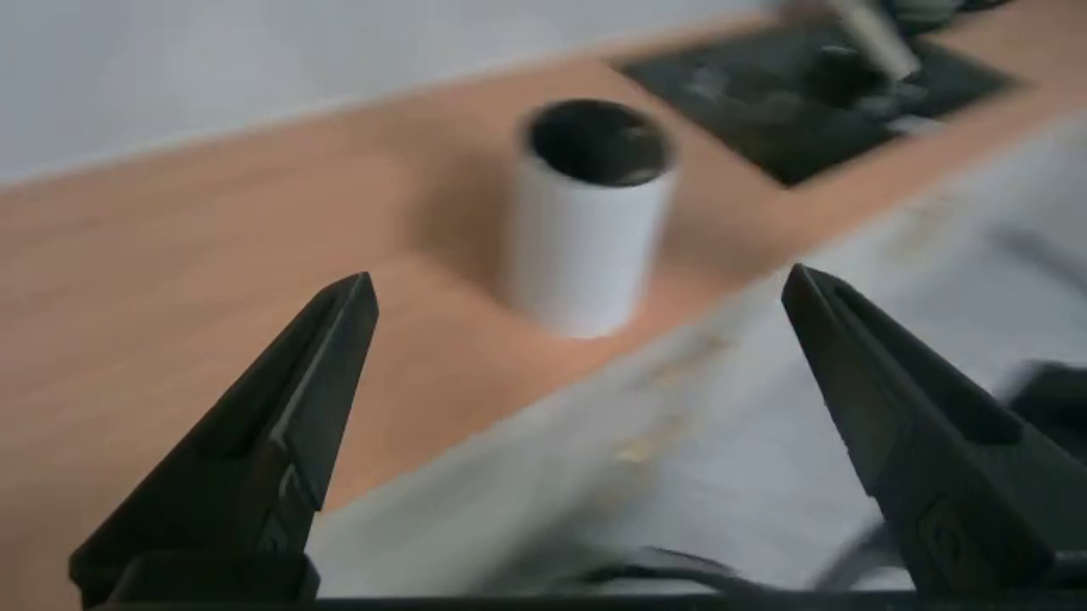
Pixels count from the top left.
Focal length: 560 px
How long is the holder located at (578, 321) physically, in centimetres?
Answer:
Probably 23.3 cm.
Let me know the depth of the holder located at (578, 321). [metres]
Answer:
The holder located at (578, 321) sits about 0.563 m away.
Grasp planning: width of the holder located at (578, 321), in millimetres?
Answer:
My estimate is 130 mm.
